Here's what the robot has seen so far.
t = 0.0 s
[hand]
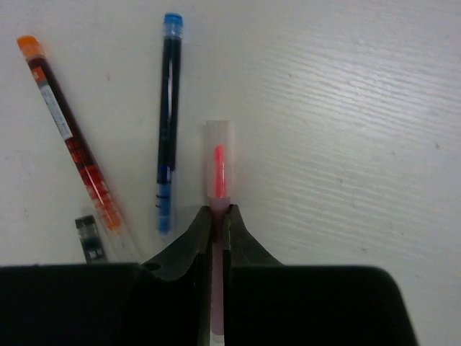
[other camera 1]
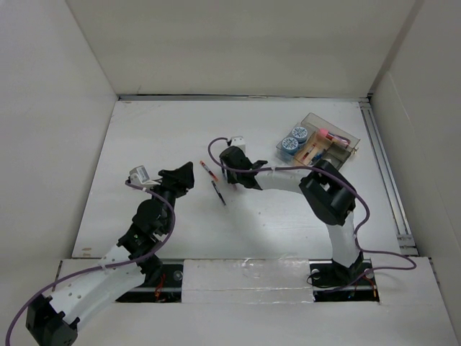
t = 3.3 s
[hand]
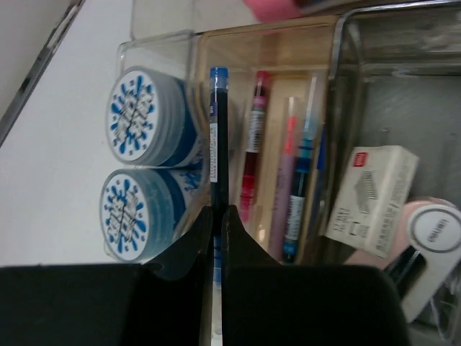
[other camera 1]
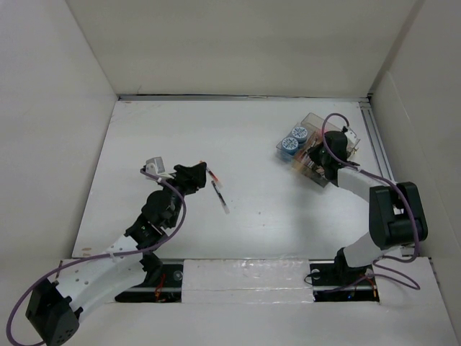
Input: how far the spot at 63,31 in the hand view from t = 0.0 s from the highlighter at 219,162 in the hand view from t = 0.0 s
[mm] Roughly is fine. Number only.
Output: 110
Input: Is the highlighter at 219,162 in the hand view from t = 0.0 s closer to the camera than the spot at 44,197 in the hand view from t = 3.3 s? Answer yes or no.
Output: Yes.
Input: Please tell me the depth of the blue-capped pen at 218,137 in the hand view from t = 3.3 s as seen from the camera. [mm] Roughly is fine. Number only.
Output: 121
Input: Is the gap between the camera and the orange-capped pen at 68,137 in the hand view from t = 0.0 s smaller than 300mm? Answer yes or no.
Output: Yes.
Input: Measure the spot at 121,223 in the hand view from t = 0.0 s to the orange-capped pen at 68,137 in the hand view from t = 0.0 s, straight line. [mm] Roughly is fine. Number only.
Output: 54
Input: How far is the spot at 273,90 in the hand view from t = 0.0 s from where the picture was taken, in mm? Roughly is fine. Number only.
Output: 145
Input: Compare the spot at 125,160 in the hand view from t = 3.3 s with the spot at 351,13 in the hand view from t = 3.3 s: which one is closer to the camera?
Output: spot at 351,13 in the hand view from t = 3.3 s
